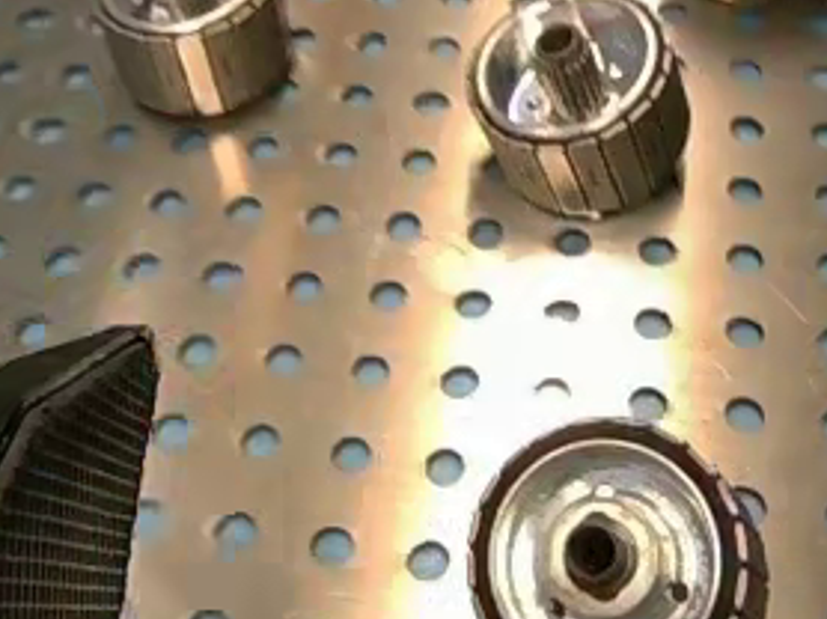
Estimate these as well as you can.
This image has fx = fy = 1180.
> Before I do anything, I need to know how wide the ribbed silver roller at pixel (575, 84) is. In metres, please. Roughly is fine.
0.04 m
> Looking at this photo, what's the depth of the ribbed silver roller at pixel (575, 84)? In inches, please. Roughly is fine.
8 in
